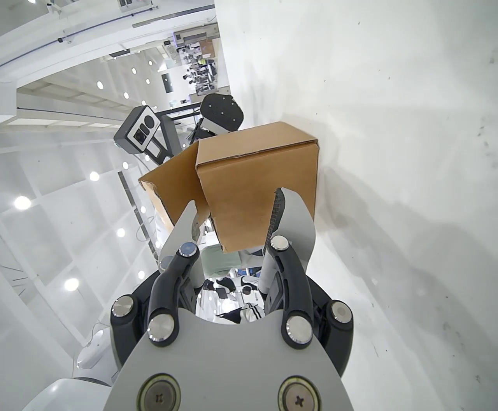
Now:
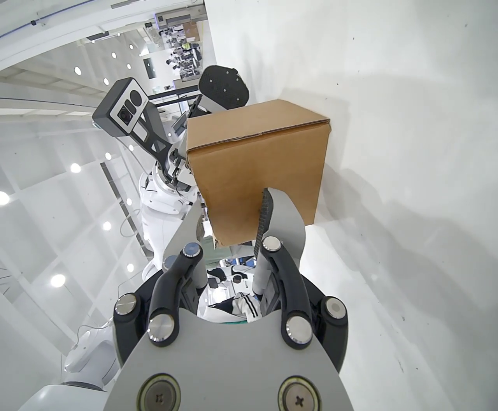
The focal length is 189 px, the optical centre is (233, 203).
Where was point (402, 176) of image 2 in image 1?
[368, 185]
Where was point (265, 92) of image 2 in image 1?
[267, 112]
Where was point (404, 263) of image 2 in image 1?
[376, 260]
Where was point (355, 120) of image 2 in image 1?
[335, 139]
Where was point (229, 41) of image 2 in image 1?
[239, 63]
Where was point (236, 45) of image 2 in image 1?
[245, 68]
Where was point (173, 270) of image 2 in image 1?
on the gripper
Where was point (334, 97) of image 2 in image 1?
[320, 120]
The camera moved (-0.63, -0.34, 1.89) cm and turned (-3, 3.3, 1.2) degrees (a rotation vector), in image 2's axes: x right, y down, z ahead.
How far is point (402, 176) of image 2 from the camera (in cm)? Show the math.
In image 1: (368, 185)
Lens distortion: too large to triangulate
Depth by eye ~ 6.3 cm
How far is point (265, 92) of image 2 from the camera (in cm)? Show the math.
In image 1: (267, 112)
Lens distortion: too large to triangulate
Depth by eye ~ 18.7 cm
